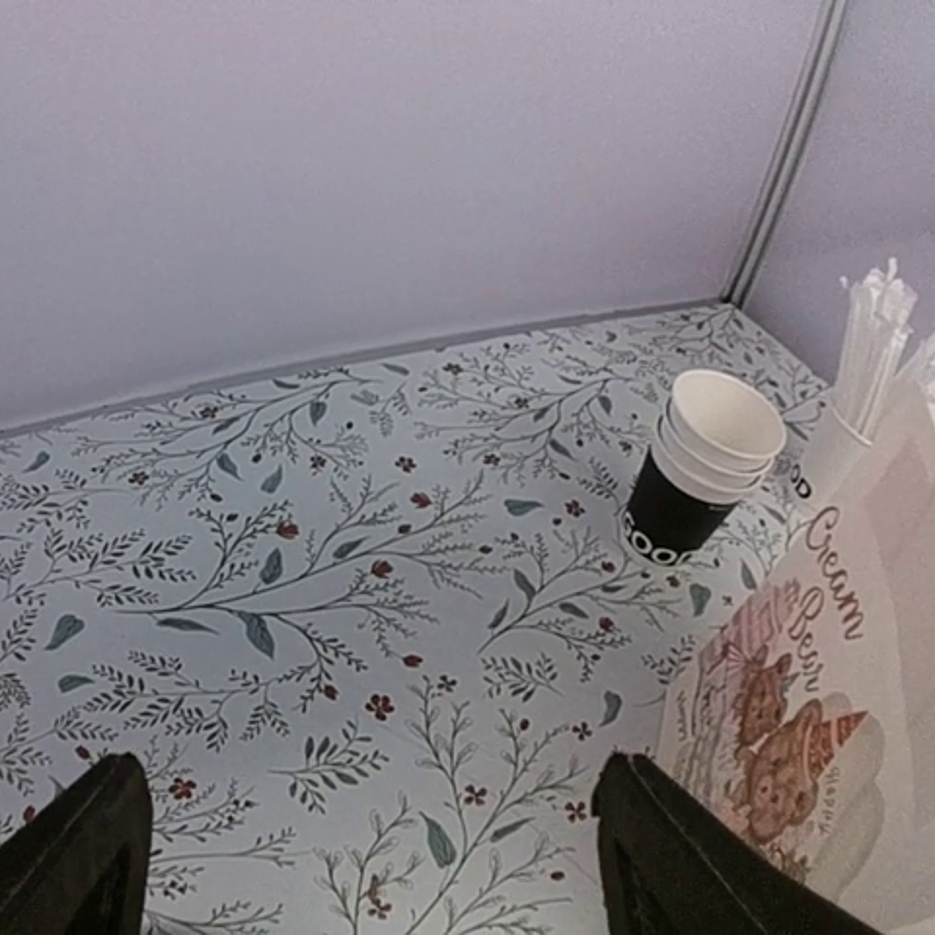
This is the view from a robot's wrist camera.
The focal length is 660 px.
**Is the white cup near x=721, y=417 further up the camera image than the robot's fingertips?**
Yes.

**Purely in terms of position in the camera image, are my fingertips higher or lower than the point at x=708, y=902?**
Higher.

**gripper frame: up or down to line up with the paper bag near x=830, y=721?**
Down.

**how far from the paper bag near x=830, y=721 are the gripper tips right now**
8.8 inches.

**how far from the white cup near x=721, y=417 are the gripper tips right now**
16.7 inches.

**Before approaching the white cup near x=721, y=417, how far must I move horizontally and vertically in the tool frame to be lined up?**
Right by 9.7 inches, then down by 2.8 inches.

